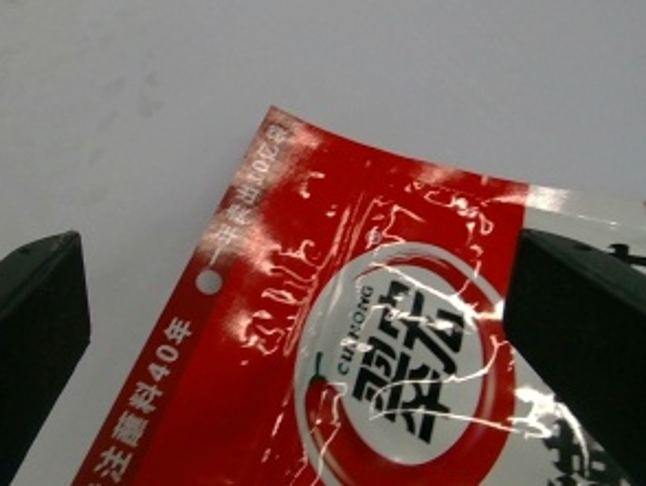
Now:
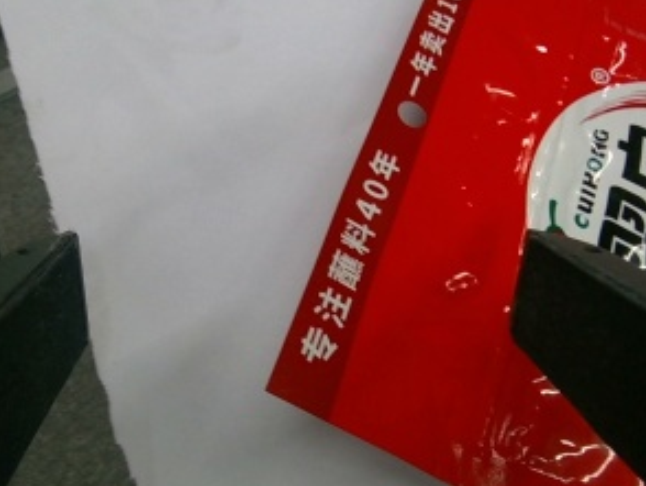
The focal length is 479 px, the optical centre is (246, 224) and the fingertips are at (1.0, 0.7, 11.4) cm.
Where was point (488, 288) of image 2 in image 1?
[252, 437]
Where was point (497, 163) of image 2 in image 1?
[276, 323]
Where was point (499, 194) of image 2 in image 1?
[273, 351]
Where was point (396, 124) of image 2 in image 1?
[193, 292]
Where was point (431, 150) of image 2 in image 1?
[221, 314]
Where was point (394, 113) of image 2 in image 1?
[193, 282]
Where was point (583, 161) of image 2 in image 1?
[350, 315]
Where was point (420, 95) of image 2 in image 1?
[219, 264]
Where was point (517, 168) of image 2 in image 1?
[292, 326]
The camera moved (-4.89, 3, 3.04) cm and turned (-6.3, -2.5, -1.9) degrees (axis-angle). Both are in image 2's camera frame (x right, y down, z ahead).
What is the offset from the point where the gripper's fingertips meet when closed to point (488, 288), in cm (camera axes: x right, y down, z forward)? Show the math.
Match in image 1: (252, 437)
Lens distortion: small
Corrected for the turn = (252, 437) rotated by (6.3, 2.5, 1.9) degrees = (266, 377)
Shift in x = 266 - 488 = -222 px
Pixels from centre = 266 - 246 = 20 px
Depth = (focal length · move right - pixels from centre · move ahead) / shift = (479 · (-4.89) - 20 · 3.04) / (-222) = (-2342.31 - 60.8) / (-222) = -2403.11 / (-222) = 10.8 cm
Right of the camera = (x - centre x) · depth / focal length = (488 - 246) · 10.8 / 479 = 5.5 cm
Down from the camera = (y - centre y) · depth / focal length = (288 - 224) · 10.8 / 479 = 1.4 cm
Offset = (right, down, depth) - fingertips = (5.5, 1.4, 10.8) - (1.0, 0.7, 11.4) = (4.5, 0.7, -0.6) cm
Would closing now pinch that exact spot? maybe
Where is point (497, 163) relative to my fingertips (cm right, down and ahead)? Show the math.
Match in image 1: (276, 323)
Lens distortion: small
Corrected for the turn = (276, 323) rotated by (6.3, 2.5, 1.9) degrees = (294, 271)
Shift in x = 294 - 497 = -203 px
Pixels from centre = 294 - 246 = 48 px
Depth = (focal length · move right - pixels from centre · move ahead) / shift = (479 · (-4.89) - 48 · 3.04) / (-203) = (-2342.31 - 145.92) / (-203) = -2488.23 / (-203) = 12.3 cm
Right of the camera = (x - centre x) · depth / focal length = (497 - 246) · 12.3 / 479 = 6.4 cm
Down from the camera = (y - centre y) · depth / focal length = (163 - 224) · 12.3 / 479 = -1.6 cm
Offset = (right, down, depth) - fingertips = (6.4, -1.6, 12.3) - (1.0, 0.7, 11.4) = (5.4, -2.3, 0.9) cm
Would closing now pinch that exact spot? no
